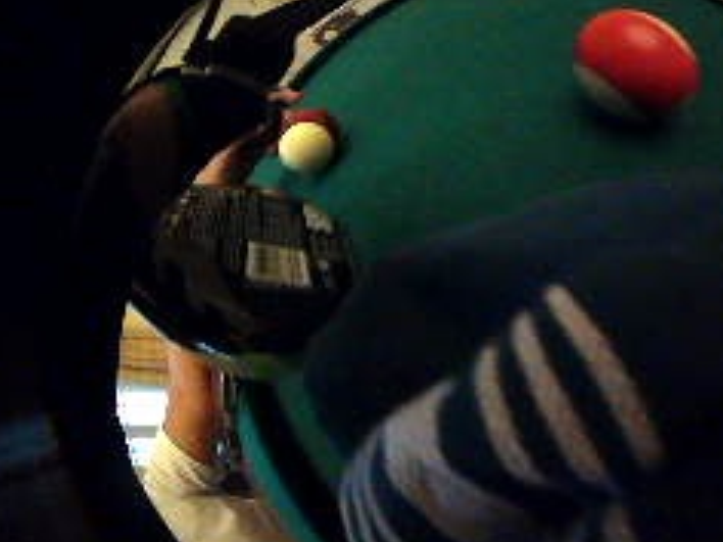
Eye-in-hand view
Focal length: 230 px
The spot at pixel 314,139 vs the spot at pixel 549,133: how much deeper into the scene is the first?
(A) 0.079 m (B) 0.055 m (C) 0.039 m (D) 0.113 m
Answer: D
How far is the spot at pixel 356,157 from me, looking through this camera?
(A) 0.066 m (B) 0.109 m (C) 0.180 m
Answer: C
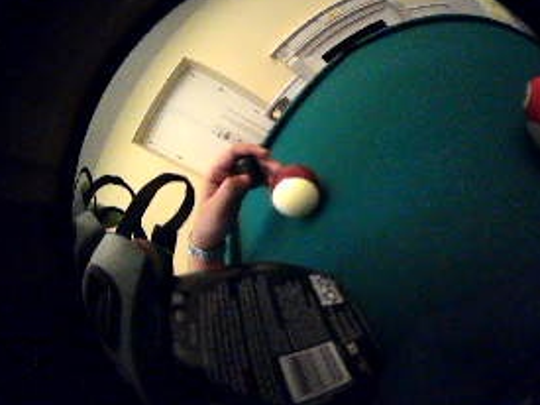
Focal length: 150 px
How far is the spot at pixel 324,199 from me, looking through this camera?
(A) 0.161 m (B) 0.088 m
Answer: A
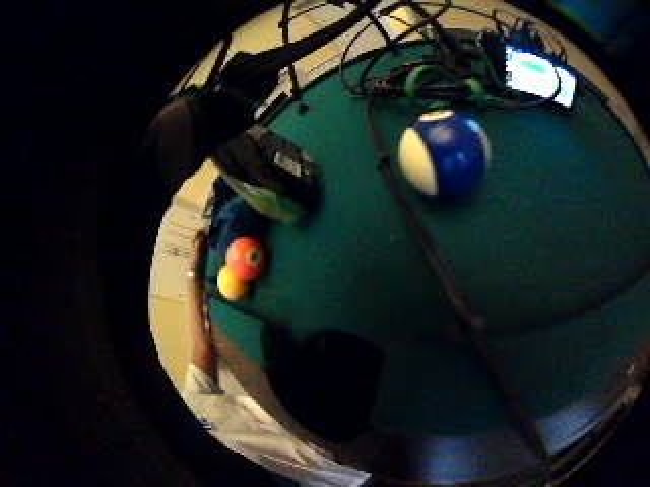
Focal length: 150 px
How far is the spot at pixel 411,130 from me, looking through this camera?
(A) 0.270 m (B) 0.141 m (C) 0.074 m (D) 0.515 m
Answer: C
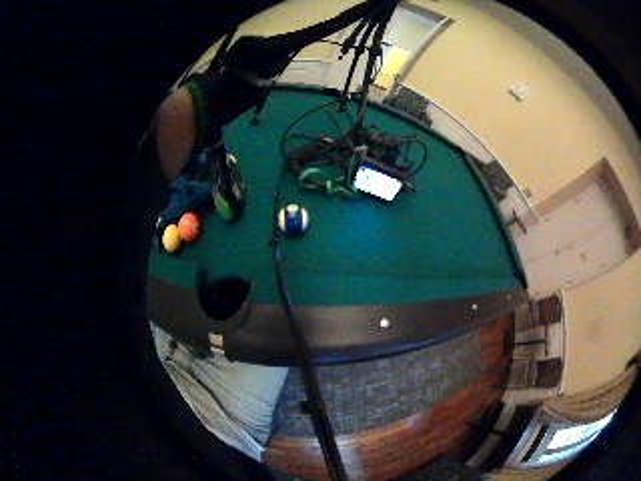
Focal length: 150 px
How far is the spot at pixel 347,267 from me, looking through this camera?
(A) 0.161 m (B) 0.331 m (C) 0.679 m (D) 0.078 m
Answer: B
